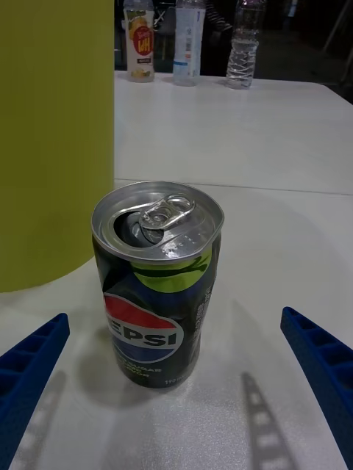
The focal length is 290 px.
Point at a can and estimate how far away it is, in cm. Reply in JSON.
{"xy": [157, 286], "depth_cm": 10.3}
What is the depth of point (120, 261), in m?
0.100
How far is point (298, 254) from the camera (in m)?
0.251
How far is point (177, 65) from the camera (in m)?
0.674
